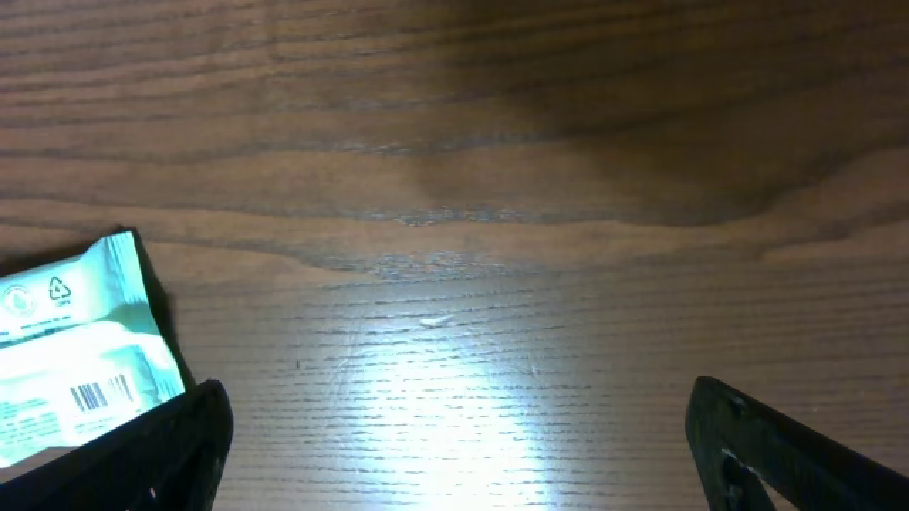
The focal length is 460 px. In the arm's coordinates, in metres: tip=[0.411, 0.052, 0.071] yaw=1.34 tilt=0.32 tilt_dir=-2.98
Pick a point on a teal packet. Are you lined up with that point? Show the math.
Teal packet: at (90, 369)
Spot straight below the gripper: (478, 317)
Offset right in the image ≈ -0.154 m
Offset up in the image ≈ -0.024 m
Image right, in the arm's axes = (cos(yaw), sin(yaw)) = (cos(1.34), sin(1.34)) = (0.229, 0.973)
Image up, in the arm's axes = (-sin(yaw), cos(yaw)) = (-0.973, 0.229)
Move = offset right × image right + offset up × image up = -0.154 × (0.229, 0.973) + (-0.024) × (-0.973, 0.229) = (-0.012, -0.155) m
Target = tip + move = (0.411, 0.052) + (-0.012, -0.155) = (0.399, -0.103) m
Distance to move = √((-0.012)² + (-0.155)²) = 0.155 m
Lined up (within 0.02 m)? 0.155 ≥ 0.02, so no
